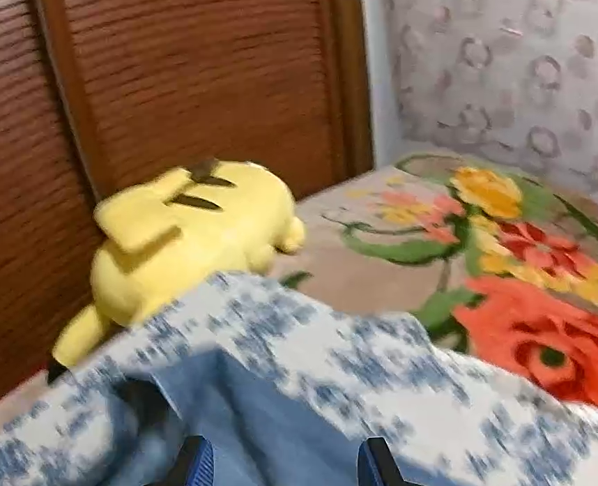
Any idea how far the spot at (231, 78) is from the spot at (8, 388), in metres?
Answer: approximately 0.812 metres
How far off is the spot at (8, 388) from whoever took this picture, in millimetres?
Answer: approximately 734 millimetres
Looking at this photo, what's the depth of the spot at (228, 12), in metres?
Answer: approximately 0.874 metres
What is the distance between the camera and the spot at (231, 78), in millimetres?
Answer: approximately 937 millimetres
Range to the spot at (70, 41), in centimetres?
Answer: approximately 65.2 centimetres
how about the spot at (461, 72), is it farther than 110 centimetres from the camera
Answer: yes
